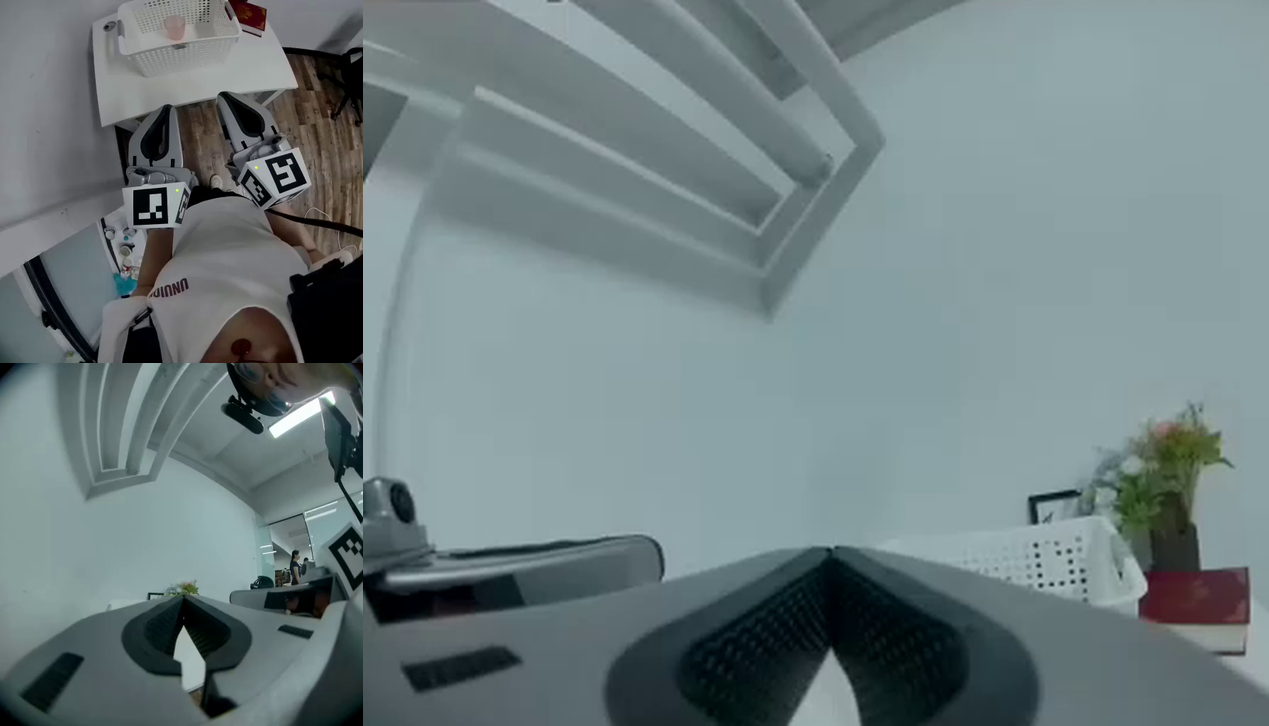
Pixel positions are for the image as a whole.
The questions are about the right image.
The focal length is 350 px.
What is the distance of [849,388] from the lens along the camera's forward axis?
0.898 metres

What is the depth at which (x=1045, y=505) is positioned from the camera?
606 mm

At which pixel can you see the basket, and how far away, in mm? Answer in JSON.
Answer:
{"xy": [1050, 556], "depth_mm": 397}

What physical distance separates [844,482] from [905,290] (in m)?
0.509

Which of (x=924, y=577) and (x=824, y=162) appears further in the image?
(x=824, y=162)

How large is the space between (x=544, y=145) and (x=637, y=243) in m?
0.308

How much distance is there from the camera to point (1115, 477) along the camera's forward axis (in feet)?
1.565

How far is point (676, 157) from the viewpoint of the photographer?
2.860 feet

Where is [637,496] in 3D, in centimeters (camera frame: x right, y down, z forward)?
(-34.4, 25.2, 61.5)

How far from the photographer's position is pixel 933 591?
73 mm

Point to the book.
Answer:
(1195,600)

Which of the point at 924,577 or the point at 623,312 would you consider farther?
the point at 623,312

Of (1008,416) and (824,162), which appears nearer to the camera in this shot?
(1008,416)

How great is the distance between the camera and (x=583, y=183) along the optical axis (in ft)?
2.183

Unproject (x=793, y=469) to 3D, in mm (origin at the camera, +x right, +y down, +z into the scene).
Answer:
(-64, 301, 961)

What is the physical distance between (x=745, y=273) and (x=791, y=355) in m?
0.292

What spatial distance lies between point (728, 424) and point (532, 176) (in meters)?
0.702

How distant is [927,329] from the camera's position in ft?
2.646

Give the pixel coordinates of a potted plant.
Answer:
[1160, 477]

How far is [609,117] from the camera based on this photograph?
702 millimetres
